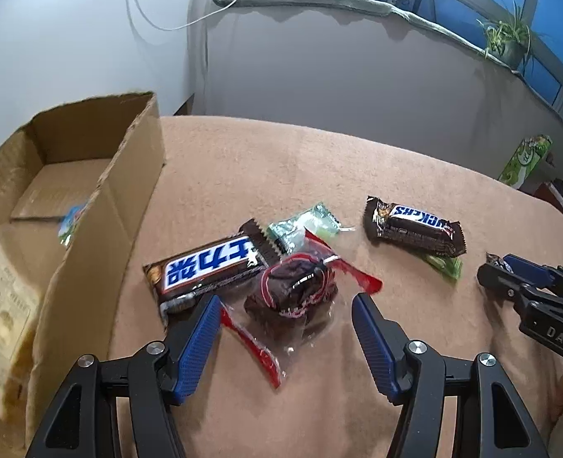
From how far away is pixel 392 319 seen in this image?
136 mm

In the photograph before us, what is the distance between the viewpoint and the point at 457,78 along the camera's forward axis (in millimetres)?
493

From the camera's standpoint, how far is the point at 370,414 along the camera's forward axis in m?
0.099

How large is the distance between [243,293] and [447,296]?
0.459 ft

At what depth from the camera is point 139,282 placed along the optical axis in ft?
0.433

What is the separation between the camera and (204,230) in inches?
6.38

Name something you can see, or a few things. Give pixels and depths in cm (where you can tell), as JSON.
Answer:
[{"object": "small colourful packet", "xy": [71, 221]}, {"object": "open cardboard box", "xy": [124, 188], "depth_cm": 12.3}, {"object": "small Snickers", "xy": [416, 226], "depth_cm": 16.2}, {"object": "plant", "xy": [507, 39]}, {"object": "green packet", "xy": [447, 267], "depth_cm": 15.9}, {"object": "green carton", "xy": [525, 160]}]

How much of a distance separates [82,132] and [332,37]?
22.42 inches

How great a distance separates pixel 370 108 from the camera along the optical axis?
61.5 cm

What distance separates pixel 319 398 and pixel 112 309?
0.382ft

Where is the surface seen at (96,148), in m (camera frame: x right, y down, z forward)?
(-0.172, -0.075, 0.184)

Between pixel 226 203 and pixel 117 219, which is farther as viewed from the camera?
pixel 226 203

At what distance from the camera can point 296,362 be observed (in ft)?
0.381

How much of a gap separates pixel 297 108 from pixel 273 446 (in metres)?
0.698

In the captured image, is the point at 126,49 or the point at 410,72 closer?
the point at 126,49

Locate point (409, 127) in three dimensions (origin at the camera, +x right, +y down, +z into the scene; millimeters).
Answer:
(373, -298, 639)

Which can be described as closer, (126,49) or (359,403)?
(359,403)

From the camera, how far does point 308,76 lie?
565 mm
